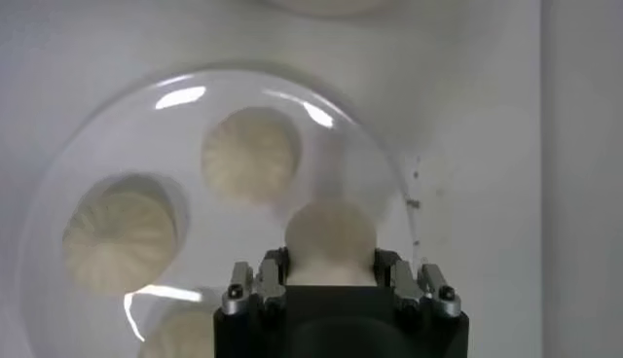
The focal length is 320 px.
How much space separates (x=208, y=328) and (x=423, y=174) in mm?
244

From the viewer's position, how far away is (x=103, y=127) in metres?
0.26

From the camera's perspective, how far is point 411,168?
32.6cm

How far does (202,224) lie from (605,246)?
1.179 feet

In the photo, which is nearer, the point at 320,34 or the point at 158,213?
the point at 158,213

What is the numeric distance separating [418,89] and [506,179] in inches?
5.28

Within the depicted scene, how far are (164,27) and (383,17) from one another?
219 millimetres

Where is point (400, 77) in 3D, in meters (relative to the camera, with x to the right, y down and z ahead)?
(0.089, -0.110, 0.335)

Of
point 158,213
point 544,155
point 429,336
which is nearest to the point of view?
point 429,336

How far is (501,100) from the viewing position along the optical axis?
0.35 m

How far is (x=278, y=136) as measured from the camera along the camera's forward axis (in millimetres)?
280

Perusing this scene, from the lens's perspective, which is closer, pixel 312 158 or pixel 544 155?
pixel 312 158

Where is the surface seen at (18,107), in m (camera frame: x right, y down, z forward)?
(-0.253, -0.064, 0.274)

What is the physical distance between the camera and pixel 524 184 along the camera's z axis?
0.34 metres

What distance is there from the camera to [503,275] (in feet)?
1.08

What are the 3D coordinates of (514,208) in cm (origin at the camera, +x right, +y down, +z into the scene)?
(21.0, 2.7, 33.9)

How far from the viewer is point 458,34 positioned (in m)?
0.35

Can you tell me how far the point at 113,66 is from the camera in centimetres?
29.0

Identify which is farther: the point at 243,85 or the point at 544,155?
the point at 544,155

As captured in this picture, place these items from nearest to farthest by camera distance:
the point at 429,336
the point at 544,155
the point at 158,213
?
the point at 429,336 → the point at 158,213 → the point at 544,155

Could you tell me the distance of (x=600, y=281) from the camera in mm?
287

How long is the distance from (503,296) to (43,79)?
1.567 feet

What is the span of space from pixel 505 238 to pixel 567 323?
0.09 metres
